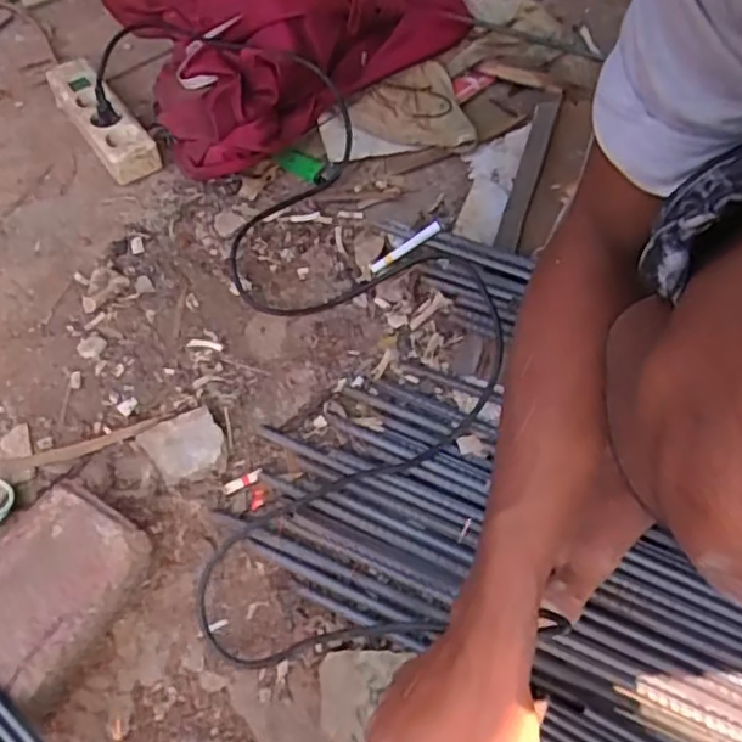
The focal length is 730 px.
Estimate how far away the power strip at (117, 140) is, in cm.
88.2
